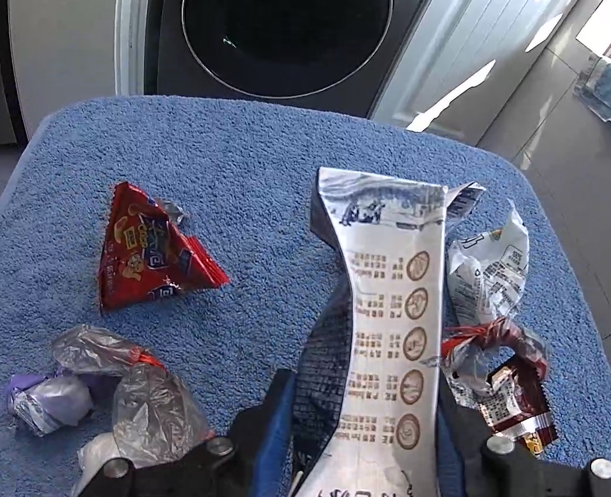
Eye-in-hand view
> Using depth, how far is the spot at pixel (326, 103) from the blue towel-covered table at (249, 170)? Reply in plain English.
The distance separating the spot at pixel (326, 103) and the blue towel-covered table at (249, 170) is roughly 0.700 meters.
